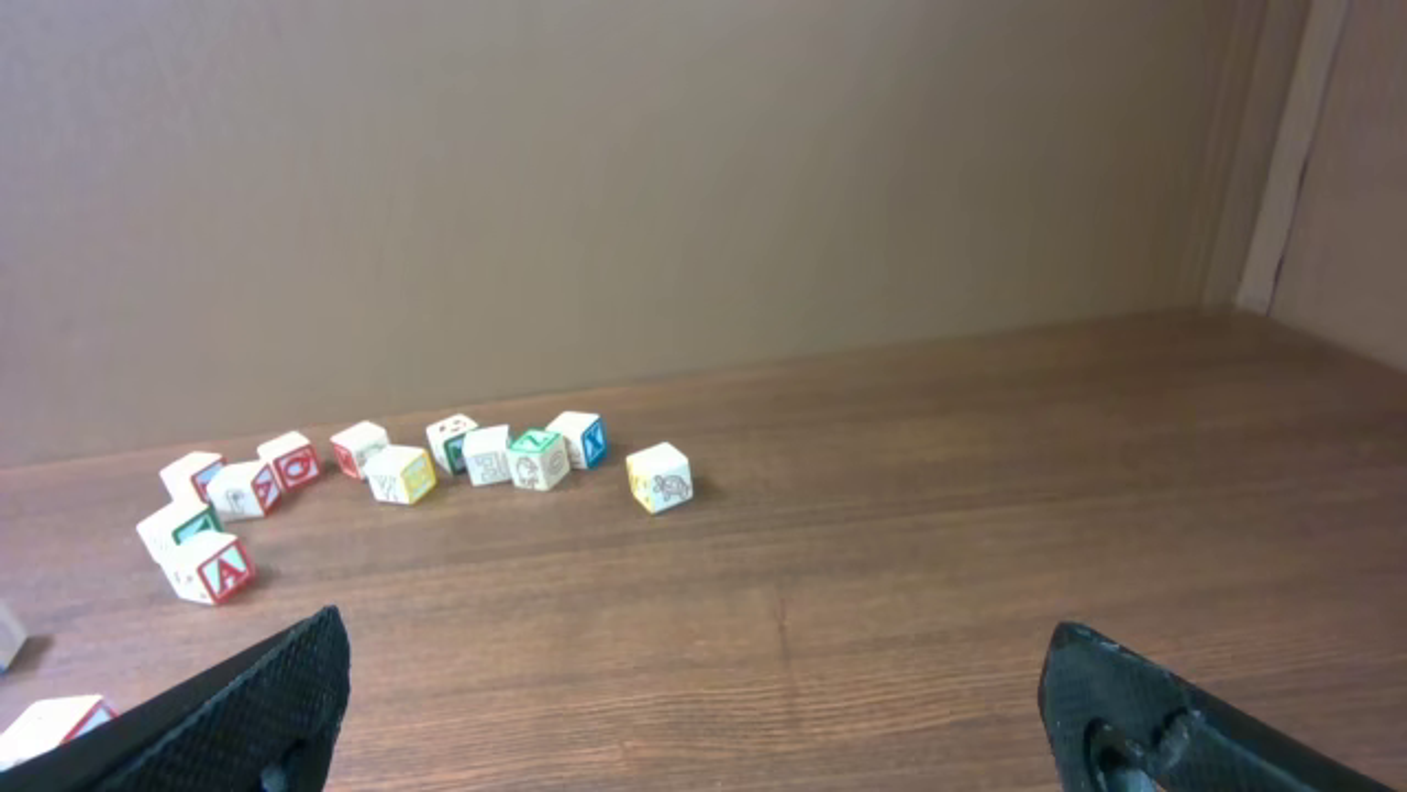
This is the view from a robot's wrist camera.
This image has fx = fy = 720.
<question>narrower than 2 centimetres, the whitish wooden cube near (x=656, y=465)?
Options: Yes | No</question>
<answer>No</answer>
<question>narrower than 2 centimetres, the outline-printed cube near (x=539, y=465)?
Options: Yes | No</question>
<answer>No</answer>
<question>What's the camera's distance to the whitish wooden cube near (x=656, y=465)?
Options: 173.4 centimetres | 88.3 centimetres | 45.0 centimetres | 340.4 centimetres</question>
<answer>45.0 centimetres</answer>
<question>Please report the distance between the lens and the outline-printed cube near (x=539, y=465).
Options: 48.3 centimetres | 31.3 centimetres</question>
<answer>48.3 centimetres</answer>
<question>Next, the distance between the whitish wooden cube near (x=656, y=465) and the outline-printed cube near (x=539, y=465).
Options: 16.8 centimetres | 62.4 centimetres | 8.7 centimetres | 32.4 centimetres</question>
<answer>8.7 centimetres</answer>
